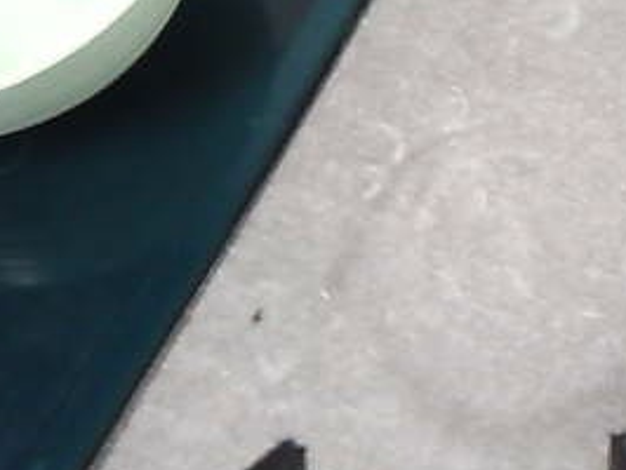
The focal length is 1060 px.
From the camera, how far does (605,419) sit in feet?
0.831

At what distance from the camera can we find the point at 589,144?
277mm

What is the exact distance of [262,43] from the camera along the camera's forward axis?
292 mm

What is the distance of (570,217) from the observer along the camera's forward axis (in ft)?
0.888

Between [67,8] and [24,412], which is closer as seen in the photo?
[24,412]

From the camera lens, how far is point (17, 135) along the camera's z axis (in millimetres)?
291

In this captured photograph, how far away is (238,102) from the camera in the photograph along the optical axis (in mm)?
287

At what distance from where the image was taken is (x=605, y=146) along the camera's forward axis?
0.905 ft

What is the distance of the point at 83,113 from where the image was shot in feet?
0.954

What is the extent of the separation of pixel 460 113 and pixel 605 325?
69mm

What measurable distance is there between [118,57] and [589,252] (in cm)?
12.4

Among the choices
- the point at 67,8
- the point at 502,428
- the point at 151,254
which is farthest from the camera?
the point at 67,8

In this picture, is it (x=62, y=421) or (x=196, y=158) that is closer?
(x=62, y=421)

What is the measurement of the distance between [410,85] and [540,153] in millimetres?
40

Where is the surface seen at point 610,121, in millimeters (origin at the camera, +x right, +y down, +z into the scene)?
(80, -31, 278)

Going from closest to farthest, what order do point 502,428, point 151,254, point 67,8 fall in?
1. point 502,428
2. point 151,254
3. point 67,8

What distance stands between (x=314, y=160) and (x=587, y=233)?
0.074 metres

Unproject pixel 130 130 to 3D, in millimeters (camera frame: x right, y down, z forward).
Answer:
(-47, -28, 288)

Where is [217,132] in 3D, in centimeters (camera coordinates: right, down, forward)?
(-2.5, -2.7, 28.5)

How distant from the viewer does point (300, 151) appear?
0.284m

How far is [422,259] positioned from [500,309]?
0.024 metres

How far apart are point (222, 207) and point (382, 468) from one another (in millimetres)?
77
